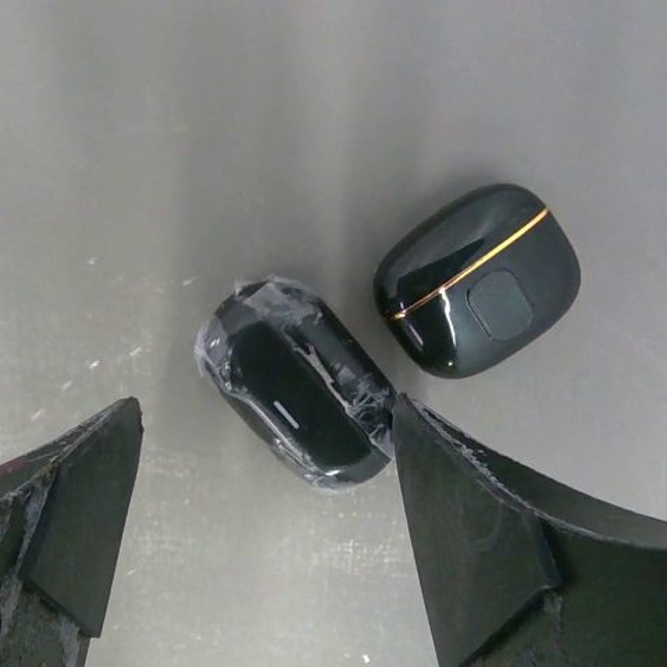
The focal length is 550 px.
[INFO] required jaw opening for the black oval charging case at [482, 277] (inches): 2
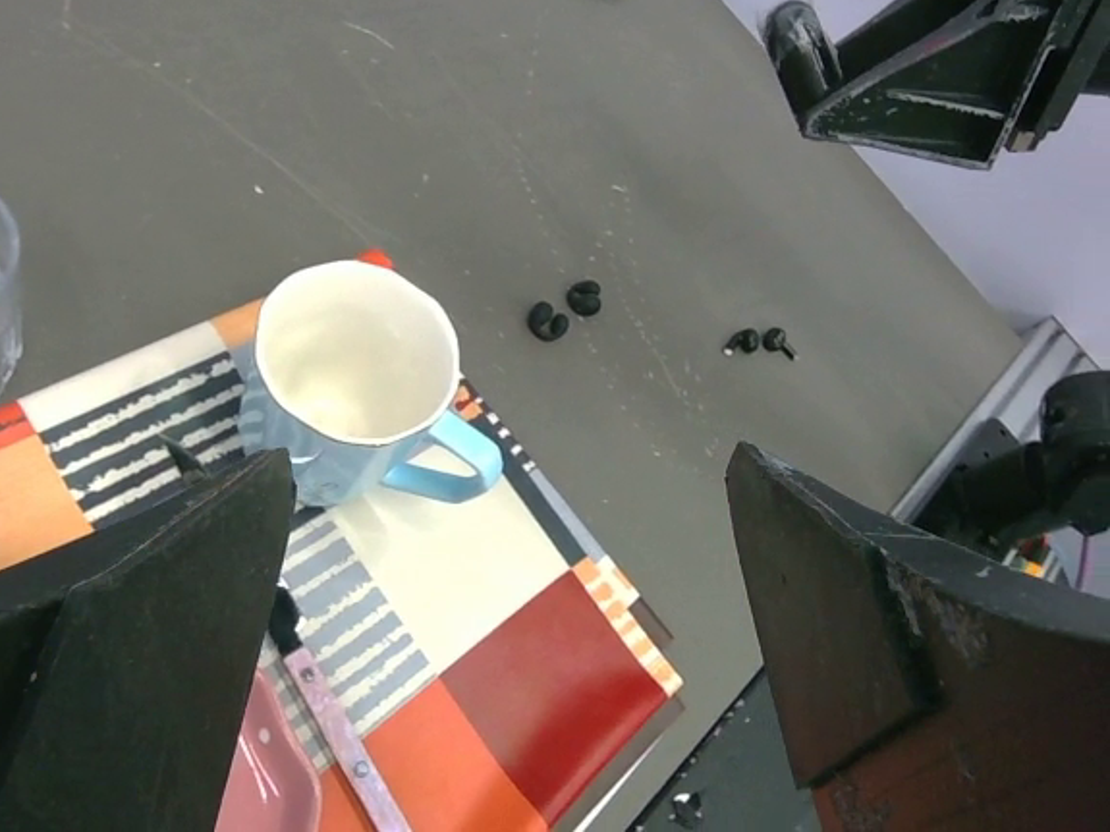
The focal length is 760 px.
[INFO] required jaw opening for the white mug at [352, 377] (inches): 3
